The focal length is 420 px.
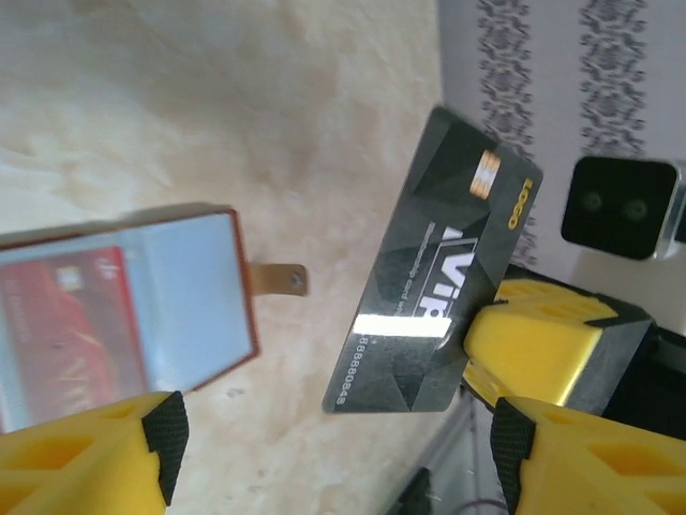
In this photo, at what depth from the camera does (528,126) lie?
604 mm

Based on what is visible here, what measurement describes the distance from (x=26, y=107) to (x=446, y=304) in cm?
19.7

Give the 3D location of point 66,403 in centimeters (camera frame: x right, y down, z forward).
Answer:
(-12.2, 6.5, 19.0)

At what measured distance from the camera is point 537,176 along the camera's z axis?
0.130 meters

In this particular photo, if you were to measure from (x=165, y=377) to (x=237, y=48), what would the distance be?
21.7 cm

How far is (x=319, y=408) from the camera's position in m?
0.363

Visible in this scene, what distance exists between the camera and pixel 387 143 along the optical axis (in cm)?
46.4

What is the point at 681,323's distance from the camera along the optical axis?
0.546ft

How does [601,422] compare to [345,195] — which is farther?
[345,195]

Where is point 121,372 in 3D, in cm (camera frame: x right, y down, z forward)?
(-10.8, 5.6, 21.1)

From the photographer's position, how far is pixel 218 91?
272 mm

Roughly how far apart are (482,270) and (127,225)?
183 millimetres

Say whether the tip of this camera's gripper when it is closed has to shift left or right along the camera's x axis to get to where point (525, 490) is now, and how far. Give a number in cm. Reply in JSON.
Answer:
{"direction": "right", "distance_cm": 3.6}

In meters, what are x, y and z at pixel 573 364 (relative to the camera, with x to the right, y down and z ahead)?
(0.073, 0.032, 0.128)

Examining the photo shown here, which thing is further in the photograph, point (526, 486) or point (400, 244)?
point (400, 244)

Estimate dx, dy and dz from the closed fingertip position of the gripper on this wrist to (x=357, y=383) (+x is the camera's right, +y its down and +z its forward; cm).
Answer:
(0.5, -0.1, 2.2)

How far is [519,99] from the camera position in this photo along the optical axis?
0.605 m

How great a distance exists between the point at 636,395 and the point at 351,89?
1.117ft

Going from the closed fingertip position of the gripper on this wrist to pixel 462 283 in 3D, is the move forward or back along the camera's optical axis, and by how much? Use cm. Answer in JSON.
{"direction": "forward", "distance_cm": 3.3}

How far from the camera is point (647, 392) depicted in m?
0.159

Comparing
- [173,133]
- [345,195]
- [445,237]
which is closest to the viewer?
[445,237]

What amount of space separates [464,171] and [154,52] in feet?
0.673

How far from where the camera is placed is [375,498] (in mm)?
443

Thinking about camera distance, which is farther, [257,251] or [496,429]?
[257,251]

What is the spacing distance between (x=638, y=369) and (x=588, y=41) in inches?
21.78

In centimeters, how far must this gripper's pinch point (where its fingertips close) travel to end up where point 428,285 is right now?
4.5

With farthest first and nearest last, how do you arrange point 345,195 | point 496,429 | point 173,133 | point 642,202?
point 345,195
point 173,133
point 642,202
point 496,429
